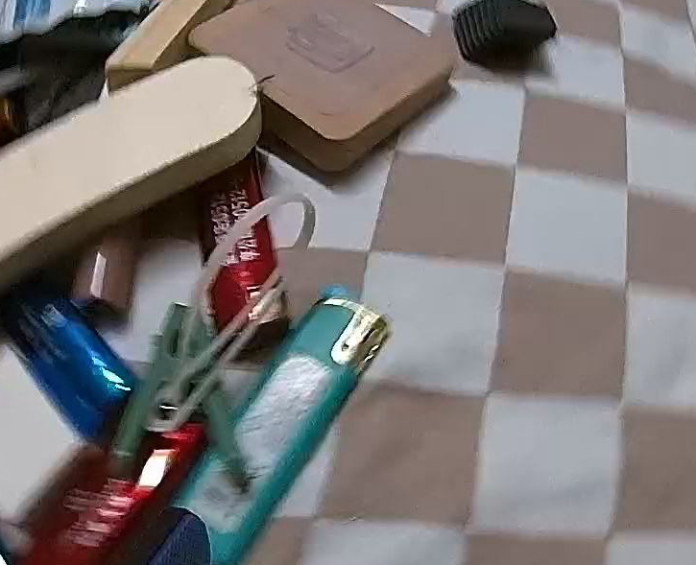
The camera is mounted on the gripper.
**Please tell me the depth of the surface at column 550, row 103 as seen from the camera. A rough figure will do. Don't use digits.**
eight inches

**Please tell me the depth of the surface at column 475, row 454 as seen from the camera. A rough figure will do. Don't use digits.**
six inches

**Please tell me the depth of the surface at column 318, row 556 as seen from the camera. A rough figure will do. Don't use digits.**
five inches

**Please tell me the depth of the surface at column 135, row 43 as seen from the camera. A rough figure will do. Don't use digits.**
seven inches

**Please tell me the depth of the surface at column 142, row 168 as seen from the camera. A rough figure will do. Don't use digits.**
six inches

